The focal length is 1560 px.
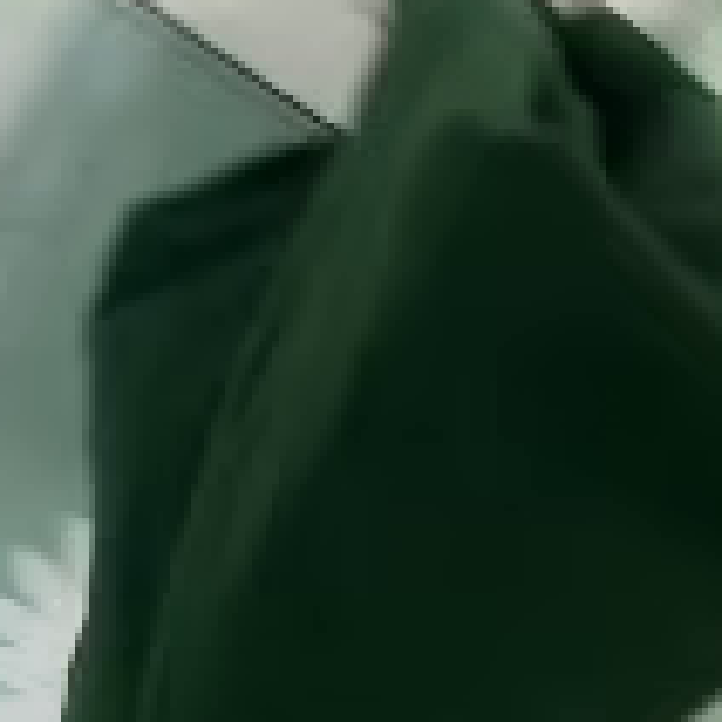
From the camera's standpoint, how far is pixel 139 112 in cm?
50.3

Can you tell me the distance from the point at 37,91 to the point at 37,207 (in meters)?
0.036

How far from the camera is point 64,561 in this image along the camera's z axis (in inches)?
20.44

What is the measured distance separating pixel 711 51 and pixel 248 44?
0.135 meters

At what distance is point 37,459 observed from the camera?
1.704 feet

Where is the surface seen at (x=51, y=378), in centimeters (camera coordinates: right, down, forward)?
(-10.3, 0.5, 51.5)

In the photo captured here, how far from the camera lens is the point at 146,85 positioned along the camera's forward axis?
1.646 ft

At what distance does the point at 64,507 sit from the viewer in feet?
1.697

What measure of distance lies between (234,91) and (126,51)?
3.9 cm

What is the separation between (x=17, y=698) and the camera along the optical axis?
0.529 m

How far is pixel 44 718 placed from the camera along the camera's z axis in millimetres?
528

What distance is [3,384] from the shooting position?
0.520 metres

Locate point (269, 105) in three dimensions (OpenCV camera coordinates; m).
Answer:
(-0.029, -0.078, 0.493)

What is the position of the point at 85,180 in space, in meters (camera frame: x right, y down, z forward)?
(-0.089, -0.058, 0.508)

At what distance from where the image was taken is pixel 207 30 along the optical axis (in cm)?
49.6

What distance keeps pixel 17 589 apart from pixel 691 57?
27.0cm
